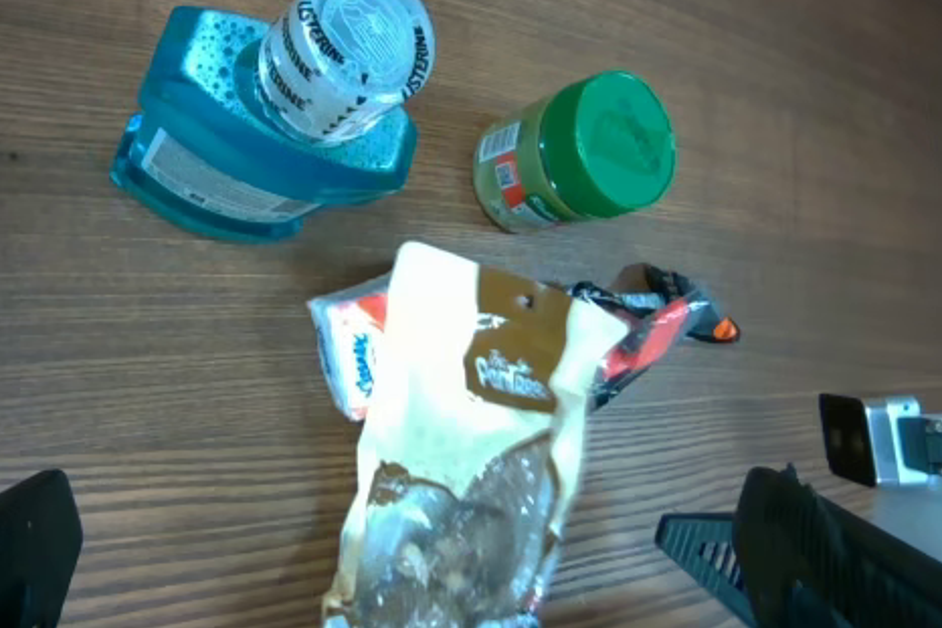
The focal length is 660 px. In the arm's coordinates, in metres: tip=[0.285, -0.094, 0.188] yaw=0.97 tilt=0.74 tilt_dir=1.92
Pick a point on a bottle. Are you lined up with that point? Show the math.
Bottle: pixel (271, 132)
Where the gripper would land if lowered straight down: (175, 407)
Error right in the picture ≈ -0.002 m
Error up in the picture ≈ 0.076 m
Picture right, in the arm's axes = (cos(yaw), sin(yaw)) = (cos(0.97), sin(0.97)) = (0.565, 0.825)
Picture up, in the arm's axes = (-sin(yaw), cos(yaw)) = (-0.825, 0.565)
Move = error right × picture right + error up × picture up = -0.002 × (0.565, 0.825) + 0.076 × (-0.825, 0.565) = (-0.064, 0.041) m
Target = tip + move = (0.285, -0.094) + (-0.064, 0.041) = (0.221, -0.053) m
Length of the move = √((-0.064)² + 0.041²) = 0.076 m
Lined up (within 0.02 m)? 0.076 ≥ 0.02, so no
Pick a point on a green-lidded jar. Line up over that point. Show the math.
Green-lidded jar: pixel (577, 160)
Where the gripper would land if lowered straight down: (175, 407)
Error right in the picture ≈ 0.151 m
Error up in the picture ≈ 0.109 m
Picture right, in the arm's axes = (cos(yaw), sin(yaw)) = (cos(0.97), sin(0.97)) = (0.565, 0.825)
Picture up, in the arm's axes = (-sin(yaw), cos(yaw)) = (-0.825, 0.565)
Move = error right × picture right + error up × picture up = 0.151 × (0.565, 0.825) + 0.109 × (-0.825, 0.565) = (-0.005, 0.186) m
Target = tip + move = (0.285, -0.094) + (-0.005, 0.186) = (0.280, 0.092) m
Length of the move = √((-0.005)² + 0.186²) = 0.186 m
Already lined up (within 0.02 m)? 0.186 ≥ 0.02, so no
